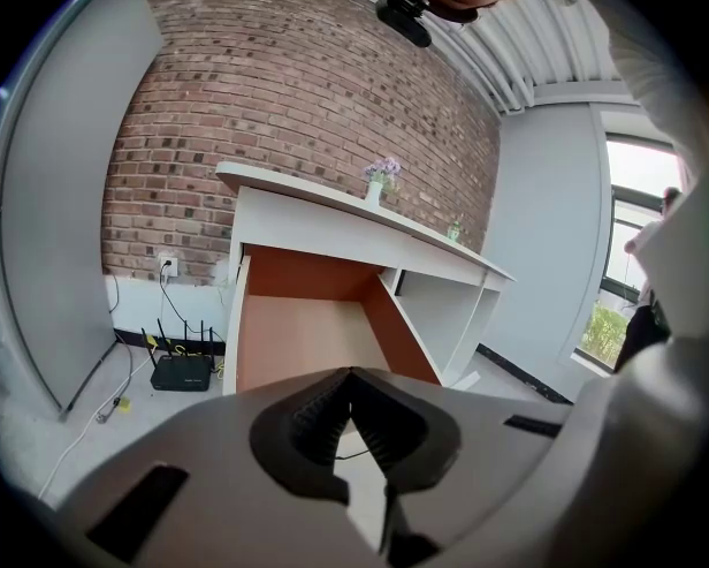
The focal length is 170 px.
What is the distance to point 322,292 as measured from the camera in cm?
39.1

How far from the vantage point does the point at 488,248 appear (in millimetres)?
1497

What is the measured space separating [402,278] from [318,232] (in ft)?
2.738

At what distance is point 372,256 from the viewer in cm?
32.9

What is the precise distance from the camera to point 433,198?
3.498 ft

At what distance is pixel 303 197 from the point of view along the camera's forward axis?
0.728ft

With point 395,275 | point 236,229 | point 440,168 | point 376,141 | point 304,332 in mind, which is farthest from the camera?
point 440,168

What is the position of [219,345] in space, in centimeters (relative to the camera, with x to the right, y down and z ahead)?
(-65.4, 29.8, 68.9)

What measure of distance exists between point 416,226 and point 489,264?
38.2 centimetres

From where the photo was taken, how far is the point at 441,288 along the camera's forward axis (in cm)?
81.1

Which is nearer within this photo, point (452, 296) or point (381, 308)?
point (381, 308)

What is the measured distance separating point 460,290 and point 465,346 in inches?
17.95

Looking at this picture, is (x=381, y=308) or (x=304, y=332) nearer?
(x=304, y=332)

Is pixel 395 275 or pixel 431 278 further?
pixel 431 278

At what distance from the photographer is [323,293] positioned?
1.291 ft

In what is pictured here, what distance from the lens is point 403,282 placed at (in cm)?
102.7

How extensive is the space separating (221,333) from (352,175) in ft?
3.299

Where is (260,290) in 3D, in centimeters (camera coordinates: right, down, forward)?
(-19.2, 1.4, 33.0)

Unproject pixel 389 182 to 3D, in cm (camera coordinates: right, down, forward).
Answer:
(15.5, -44.5, 69.4)

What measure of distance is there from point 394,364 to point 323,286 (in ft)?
0.727

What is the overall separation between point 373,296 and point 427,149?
3.686 feet

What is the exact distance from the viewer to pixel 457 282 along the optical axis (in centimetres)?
74.1

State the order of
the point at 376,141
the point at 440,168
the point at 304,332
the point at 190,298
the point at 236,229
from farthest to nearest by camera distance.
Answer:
1. the point at 440,168
2. the point at 376,141
3. the point at 190,298
4. the point at 304,332
5. the point at 236,229
